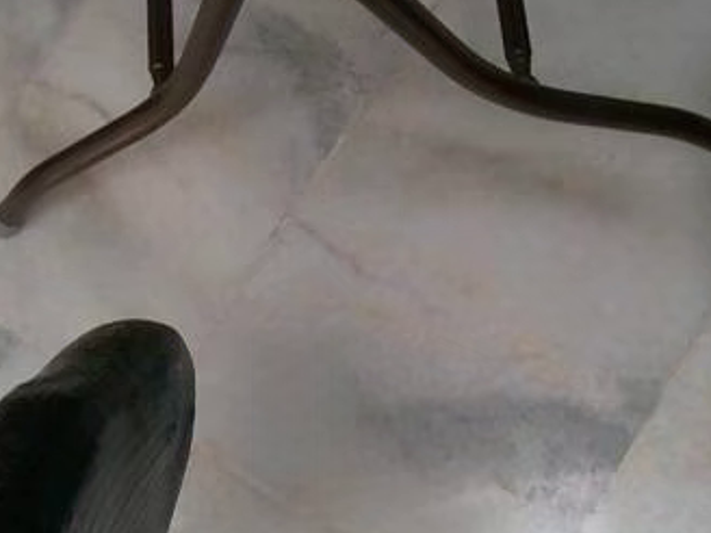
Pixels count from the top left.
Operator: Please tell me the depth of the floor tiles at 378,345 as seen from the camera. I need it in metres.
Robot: About 0.682m
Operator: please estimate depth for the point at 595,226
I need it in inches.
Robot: About 27.0in
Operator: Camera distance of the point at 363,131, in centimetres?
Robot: About 73.2cm
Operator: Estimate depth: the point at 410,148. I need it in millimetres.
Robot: About 722mm
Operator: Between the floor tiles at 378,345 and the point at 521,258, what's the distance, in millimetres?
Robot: About 130mm
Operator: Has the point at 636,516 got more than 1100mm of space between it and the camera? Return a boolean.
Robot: False
